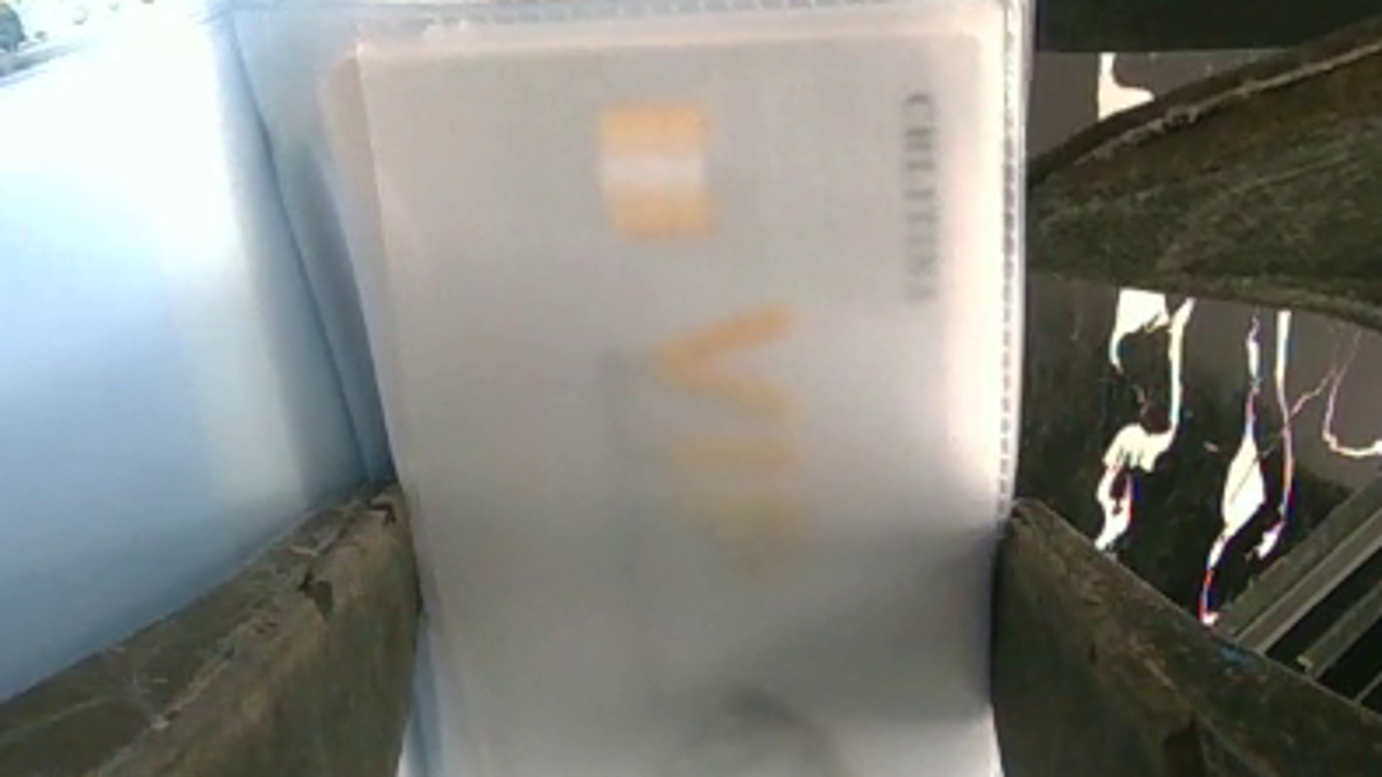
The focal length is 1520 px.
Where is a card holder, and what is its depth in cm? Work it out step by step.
Location: (680, 166)
Edges: (390, 423), (1012, 423)
Apparent span = 1012 - 390 = 622 px
Physical span ≈ 5.5 cm
Distance = focal length * physical span / apparent span = 1520 * 5.5 / 622 = 13.4 cm
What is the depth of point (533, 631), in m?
0.144
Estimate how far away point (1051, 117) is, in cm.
20.9
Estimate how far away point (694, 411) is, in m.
0.132
